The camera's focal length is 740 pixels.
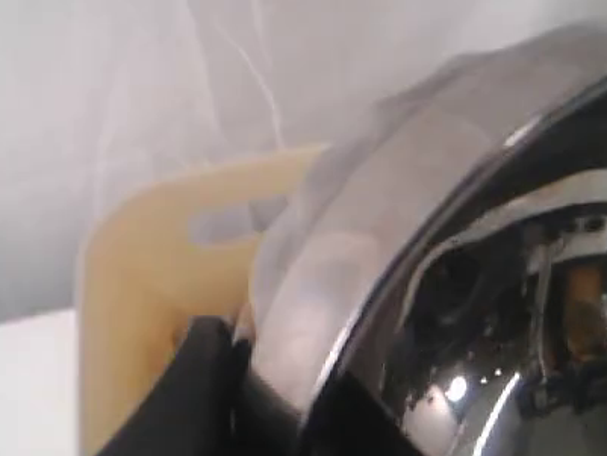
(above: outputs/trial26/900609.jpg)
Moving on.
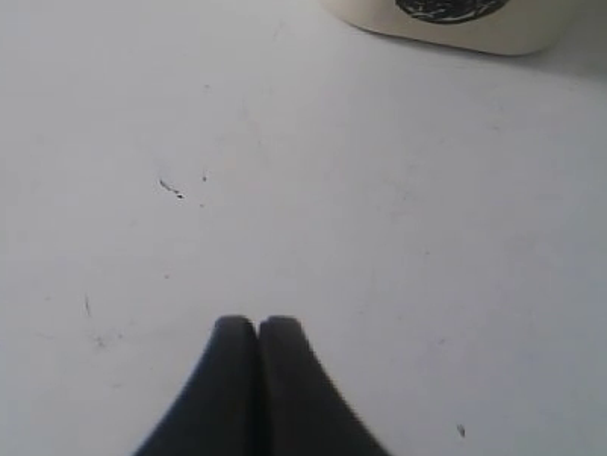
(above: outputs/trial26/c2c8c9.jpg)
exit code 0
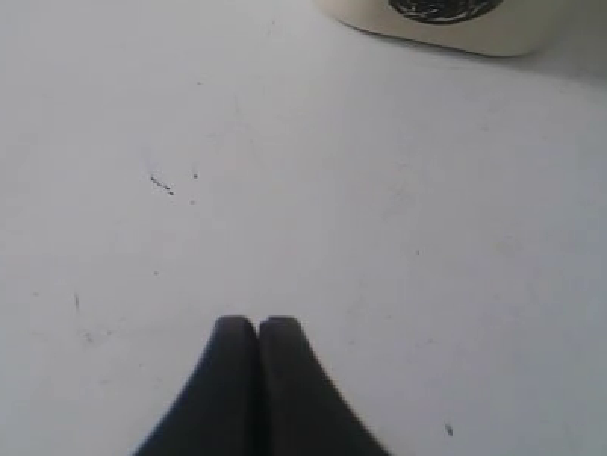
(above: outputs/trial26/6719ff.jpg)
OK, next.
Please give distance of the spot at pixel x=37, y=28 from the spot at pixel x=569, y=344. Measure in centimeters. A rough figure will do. 28
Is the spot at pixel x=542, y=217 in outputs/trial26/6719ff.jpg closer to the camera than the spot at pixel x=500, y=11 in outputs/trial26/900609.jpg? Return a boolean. True
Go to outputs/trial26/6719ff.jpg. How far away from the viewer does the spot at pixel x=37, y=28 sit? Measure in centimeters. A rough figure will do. 36
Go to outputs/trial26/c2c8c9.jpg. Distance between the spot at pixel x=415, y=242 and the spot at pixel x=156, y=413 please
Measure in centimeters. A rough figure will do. 13
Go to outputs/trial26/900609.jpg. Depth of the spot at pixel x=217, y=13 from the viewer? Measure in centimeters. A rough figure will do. 44
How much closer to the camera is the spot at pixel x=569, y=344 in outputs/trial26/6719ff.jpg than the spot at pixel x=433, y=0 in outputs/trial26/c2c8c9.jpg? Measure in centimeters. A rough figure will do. 9
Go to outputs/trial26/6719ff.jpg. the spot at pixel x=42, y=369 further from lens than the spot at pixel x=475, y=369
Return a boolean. False
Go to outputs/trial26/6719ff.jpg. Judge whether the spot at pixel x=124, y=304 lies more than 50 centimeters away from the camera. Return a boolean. False
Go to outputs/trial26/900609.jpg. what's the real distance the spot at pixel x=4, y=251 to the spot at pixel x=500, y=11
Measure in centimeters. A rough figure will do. 38
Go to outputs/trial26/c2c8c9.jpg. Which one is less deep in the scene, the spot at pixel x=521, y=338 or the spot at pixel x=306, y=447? spot at pixel x=306, y=447
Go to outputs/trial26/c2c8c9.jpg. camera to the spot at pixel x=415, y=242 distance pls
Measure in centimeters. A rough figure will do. 31
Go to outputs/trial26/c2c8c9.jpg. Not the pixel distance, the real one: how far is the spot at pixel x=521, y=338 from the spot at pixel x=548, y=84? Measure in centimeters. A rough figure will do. 19
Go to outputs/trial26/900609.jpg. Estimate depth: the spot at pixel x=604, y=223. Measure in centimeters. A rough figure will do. 15
